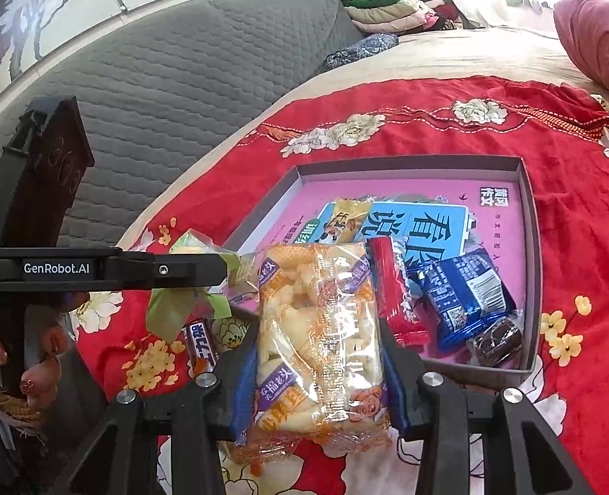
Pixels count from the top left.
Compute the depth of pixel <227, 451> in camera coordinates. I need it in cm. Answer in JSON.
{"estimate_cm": 16.2}
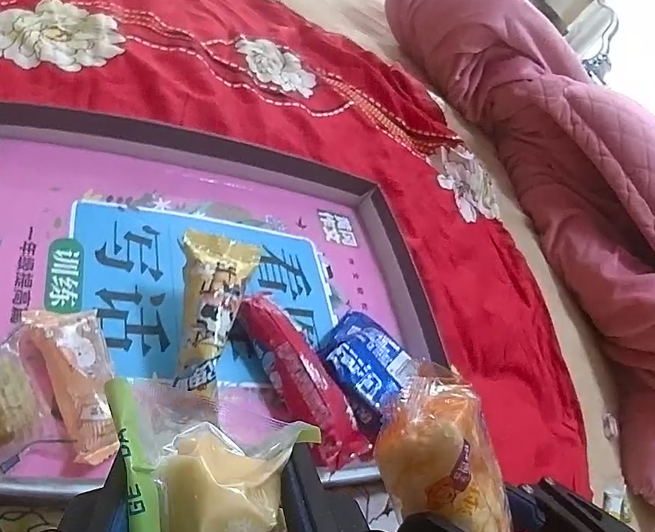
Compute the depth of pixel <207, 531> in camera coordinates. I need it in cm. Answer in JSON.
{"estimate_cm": 7.9}
